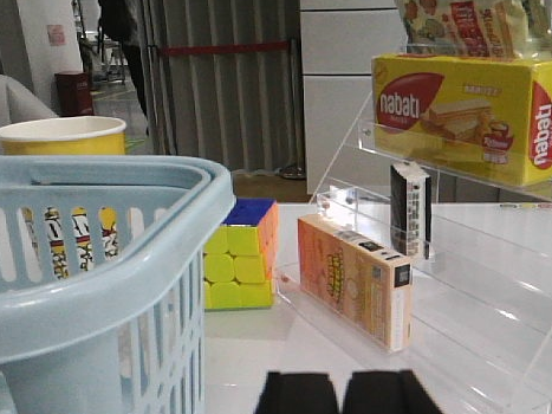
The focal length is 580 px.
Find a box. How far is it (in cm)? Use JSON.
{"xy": [476, 116], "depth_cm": 46.7}
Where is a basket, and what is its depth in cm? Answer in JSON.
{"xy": [79, 368], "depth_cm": 21.8}
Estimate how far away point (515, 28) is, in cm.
47.1
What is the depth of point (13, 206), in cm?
39.6
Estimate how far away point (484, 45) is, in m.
0.501
